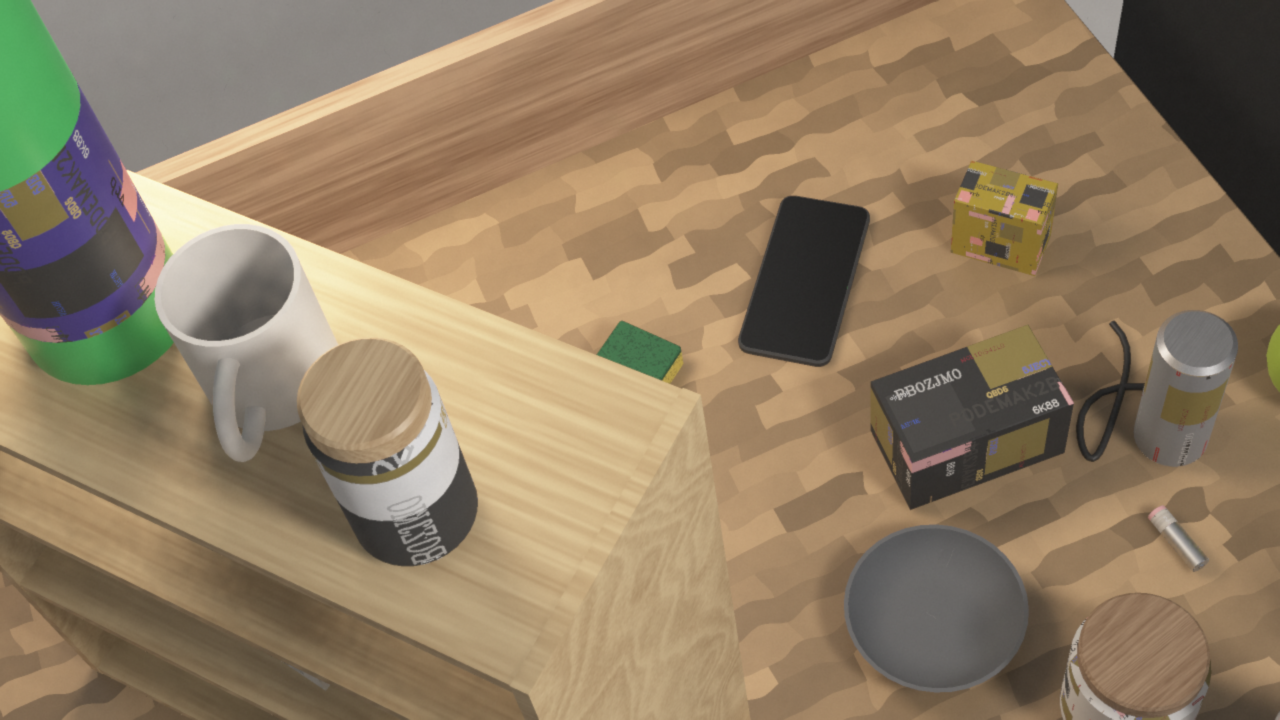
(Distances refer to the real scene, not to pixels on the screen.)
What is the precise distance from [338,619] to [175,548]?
110 mm

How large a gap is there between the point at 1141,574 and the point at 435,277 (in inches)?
23.63

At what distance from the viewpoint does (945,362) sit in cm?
128.9

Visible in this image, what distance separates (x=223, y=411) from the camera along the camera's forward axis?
0.815 metres

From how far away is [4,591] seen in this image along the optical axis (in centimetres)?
135.6

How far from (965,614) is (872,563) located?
7.3 centimetres

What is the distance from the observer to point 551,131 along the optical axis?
1.487m

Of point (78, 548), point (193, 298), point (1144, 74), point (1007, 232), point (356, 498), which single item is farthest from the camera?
point (1144, 74)

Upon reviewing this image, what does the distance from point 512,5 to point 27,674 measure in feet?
5.274

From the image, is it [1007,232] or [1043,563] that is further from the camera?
[1007,232]

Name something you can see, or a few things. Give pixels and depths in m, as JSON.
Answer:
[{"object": "mug", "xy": [235, 303], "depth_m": 0.899}, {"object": "battery", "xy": [1178, 538], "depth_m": 1.262}]

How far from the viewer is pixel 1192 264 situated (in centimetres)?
139.8

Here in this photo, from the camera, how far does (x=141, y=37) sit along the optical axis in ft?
9.041

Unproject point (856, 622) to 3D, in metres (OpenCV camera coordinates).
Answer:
(0.150, 0.182, 1.248)

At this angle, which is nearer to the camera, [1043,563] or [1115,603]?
[1115,603]

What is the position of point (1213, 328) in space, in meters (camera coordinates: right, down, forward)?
(0.386, -0.021, 1.210)

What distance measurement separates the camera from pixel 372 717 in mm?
1105

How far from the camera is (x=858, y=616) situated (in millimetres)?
1253
